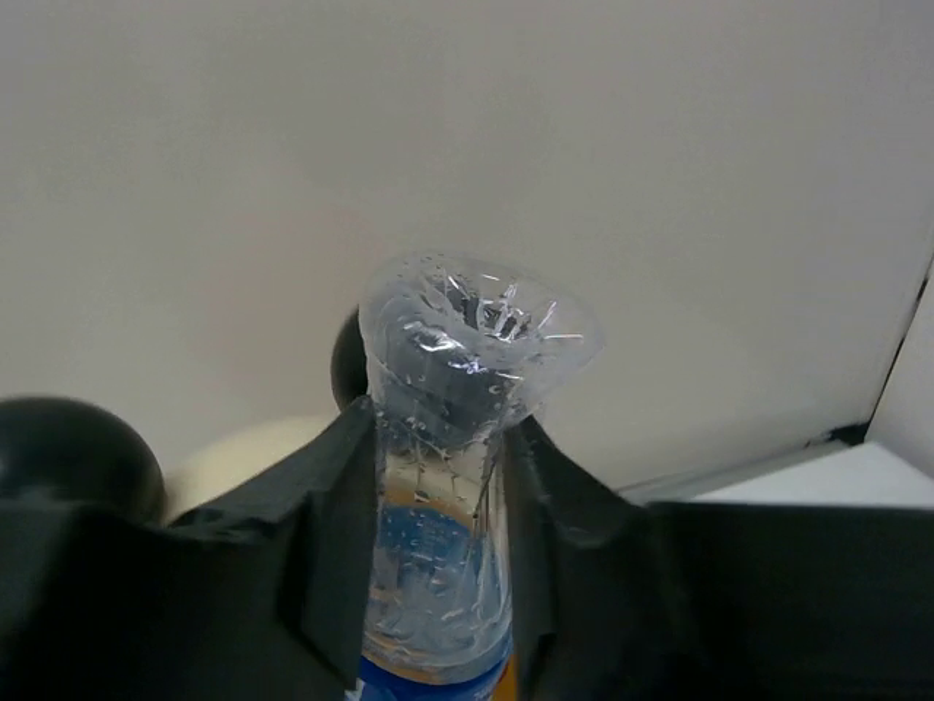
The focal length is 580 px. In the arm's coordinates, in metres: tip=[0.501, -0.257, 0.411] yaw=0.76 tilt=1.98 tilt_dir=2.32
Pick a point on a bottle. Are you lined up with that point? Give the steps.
Bottle: pixel (469, 339)
Where the gripper would land if it went straight down: (443, 420)
Error right in the picture: about 0.007 m
Error up in the picture: about -0.001 m
Picture right, in the arm's axes = (cos(yaw), sin(yaw)) = (cos(0.76), sin(0.76)) = (0.725, 0.689)
Picture up, in the arm's axes = (-sin(yaw), cos(yaw)) = (-0.689, 0.725)
Move = error right * picture right + error up * picture up = 0.007 * (0.725, 0.689) + (-0.001) * (-0.689, 0.725) = (0.006, 0.004) m
New position = tip + move = (0.501, -0.257) + (0.006, 0.004) = (0.507, -0.253) m
Length of the move = sqrt(0.006^2 + 0.004^2) = 0.007 m
Lined up (within 0.02 m)? 0.007 < 0.02, so yes
